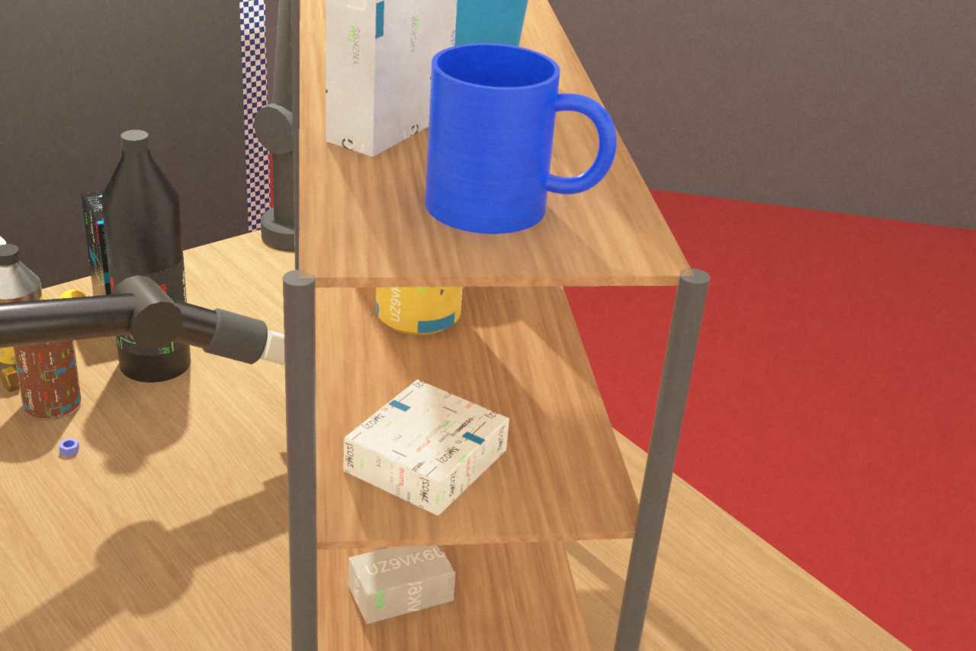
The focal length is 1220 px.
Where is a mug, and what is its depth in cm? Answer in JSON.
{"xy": [501, 138], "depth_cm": 67.0}
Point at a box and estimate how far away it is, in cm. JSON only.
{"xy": [400, 581], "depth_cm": 93.8}
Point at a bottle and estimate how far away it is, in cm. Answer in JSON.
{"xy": [145, 248], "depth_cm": 141.6}
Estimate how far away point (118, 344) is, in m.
1.51
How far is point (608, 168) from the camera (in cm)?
69.9
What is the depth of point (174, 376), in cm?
152.4
